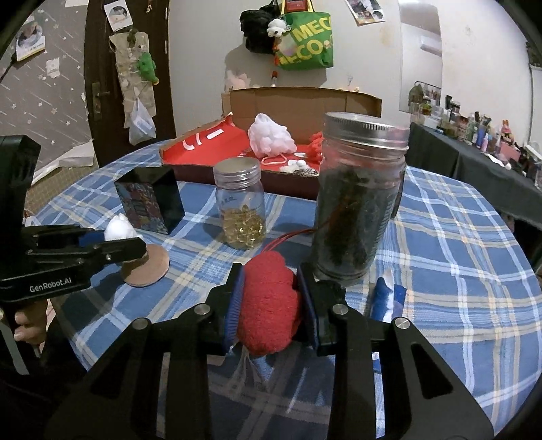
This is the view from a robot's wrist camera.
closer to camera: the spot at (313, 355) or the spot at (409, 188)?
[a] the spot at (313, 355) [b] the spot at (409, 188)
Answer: a
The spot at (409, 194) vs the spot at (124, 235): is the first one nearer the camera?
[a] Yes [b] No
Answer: b
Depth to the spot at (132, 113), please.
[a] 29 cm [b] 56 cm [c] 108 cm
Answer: c
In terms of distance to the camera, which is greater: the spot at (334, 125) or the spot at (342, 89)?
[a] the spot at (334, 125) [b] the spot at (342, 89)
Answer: b
